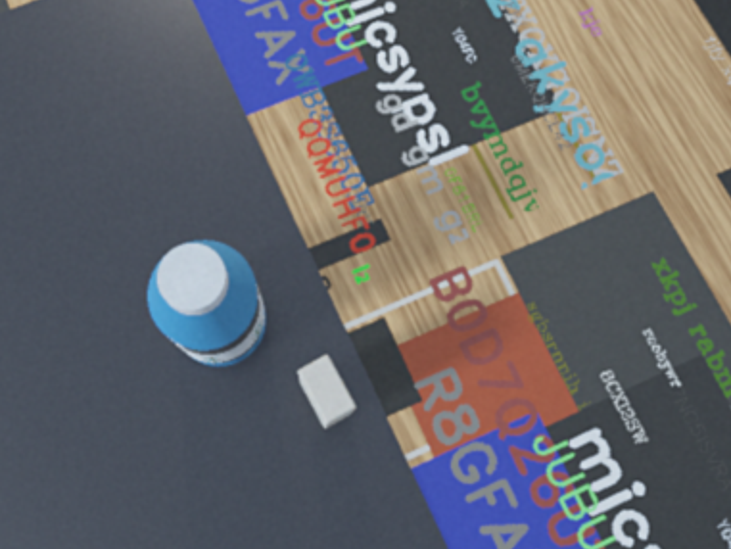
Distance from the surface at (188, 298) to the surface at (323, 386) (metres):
0.087
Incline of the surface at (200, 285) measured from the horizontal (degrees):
0
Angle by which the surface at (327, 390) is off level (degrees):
0
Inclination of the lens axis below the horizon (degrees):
77
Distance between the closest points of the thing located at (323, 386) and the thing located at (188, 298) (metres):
0.032
